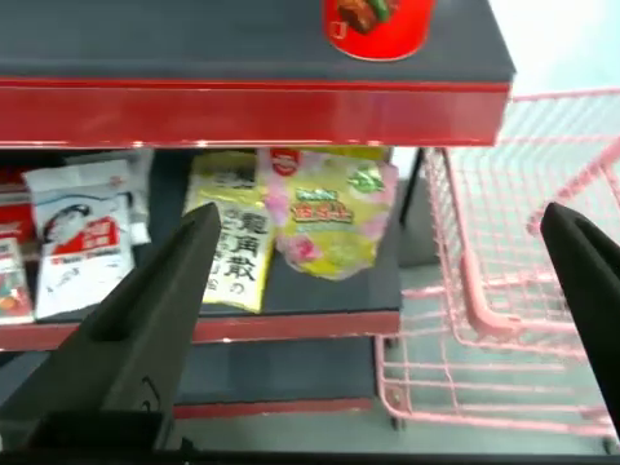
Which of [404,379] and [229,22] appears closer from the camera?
[229,22]

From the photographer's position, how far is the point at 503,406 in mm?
971

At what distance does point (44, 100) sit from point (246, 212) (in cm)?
42.6

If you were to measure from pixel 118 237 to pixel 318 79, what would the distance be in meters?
0.489

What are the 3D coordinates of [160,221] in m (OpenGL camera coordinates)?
(-0.232, 0.017, -0.689)

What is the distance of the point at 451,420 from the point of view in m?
0.931

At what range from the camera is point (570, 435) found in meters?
0.965

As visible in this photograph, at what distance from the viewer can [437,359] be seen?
3.363ft

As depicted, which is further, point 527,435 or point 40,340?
point 527,435

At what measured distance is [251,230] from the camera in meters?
0.652

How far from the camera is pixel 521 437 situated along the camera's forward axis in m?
0.975

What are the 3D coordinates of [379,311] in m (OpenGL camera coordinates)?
(0.104, -0.118, -0.617)

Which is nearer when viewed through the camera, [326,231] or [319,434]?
[326,231]

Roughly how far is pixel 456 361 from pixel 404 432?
0.697 feet

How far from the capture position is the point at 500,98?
9.84 inches

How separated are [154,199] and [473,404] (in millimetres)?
838

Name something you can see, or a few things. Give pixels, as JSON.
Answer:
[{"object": "pink cart", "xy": [580, 206]}]

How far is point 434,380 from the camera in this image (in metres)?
0.993
